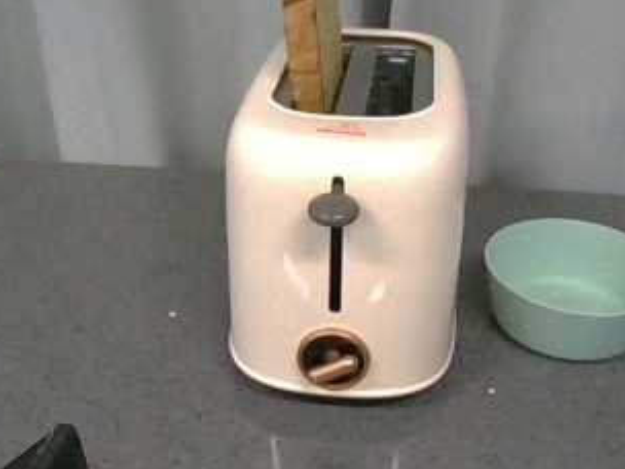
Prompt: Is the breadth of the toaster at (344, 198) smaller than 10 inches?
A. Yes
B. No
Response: A.

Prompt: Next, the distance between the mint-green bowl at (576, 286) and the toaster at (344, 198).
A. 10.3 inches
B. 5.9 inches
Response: A.

